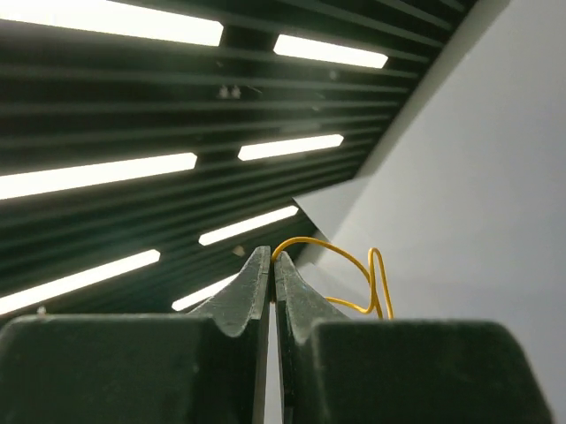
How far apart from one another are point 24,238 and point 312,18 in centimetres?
180.6

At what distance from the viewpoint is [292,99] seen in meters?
2.238

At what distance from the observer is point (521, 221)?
60.5 centimetres

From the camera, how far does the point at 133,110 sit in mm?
1500

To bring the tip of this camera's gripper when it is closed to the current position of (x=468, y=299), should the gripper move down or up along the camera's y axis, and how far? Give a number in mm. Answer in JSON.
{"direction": "down", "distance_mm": 157}

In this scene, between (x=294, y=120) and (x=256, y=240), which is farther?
(x=256, y=240)

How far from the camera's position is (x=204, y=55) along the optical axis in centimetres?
153.2

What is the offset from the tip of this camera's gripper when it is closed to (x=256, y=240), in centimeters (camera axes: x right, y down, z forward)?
(-19.6, 23.4, 328.5)

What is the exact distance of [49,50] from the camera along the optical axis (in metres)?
1.120

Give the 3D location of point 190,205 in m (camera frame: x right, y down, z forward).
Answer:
(-0.583, -0.067, 2.368)

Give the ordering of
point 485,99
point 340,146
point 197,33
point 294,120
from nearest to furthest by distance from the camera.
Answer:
1. point 485,99
2. point 197,33
3. point 294,120
4. point 340,146

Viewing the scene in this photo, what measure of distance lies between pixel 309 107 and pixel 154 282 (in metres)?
1.794

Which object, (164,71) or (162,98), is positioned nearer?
(164,71)

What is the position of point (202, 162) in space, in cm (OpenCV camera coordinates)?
(-45.6, -32.8, 214.3)

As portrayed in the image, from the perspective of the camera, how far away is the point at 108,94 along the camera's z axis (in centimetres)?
139.6

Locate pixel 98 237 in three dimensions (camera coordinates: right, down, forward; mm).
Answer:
(-1018, 126, 1979)

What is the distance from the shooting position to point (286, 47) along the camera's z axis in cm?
184.0

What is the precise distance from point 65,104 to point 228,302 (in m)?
1.507

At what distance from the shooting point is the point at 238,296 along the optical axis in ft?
0.299

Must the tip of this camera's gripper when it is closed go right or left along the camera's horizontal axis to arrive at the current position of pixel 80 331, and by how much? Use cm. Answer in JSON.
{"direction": "left", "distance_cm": 1.7}

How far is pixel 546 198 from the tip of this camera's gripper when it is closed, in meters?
0.617

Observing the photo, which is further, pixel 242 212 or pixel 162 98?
pixel 242 212

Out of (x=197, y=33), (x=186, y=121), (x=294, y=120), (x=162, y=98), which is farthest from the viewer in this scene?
(x=294, y=120)

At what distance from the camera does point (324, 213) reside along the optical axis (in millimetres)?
1307

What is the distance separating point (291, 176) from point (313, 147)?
1.141 ft

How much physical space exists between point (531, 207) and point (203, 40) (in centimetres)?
134.7

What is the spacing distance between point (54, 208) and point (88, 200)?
0.530 ft
